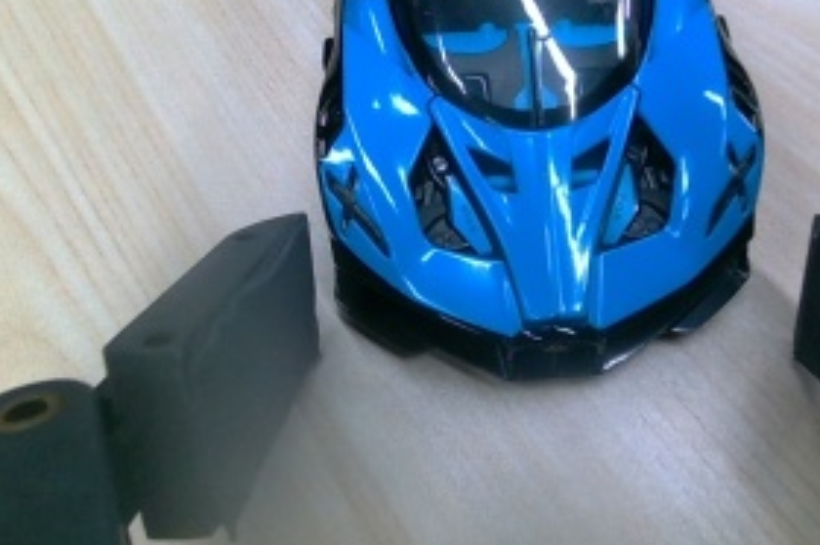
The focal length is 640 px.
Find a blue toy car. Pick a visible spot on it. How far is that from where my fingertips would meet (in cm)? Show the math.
Where the fingertips would meet: pixel (550, 250), depth: about 11.2 cm
Blue toy car: pixel (540, 130), depth: about 9.7 cm
Forward = object depth - fingertip depth = 9.7 - 11.2 = -1.5 cm
Right of the fingertips: about -0.3 cm
Down from the fingertips: about -1.9 cm
Distance = sqrt(forward^2 + right^2 + down^2) = sqrt((-1.5)^2 + (-0.3)^2 + (-1.9)^2) = 2.4 cm
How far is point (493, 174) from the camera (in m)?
0.095
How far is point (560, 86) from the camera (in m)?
0.100
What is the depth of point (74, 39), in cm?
13.7
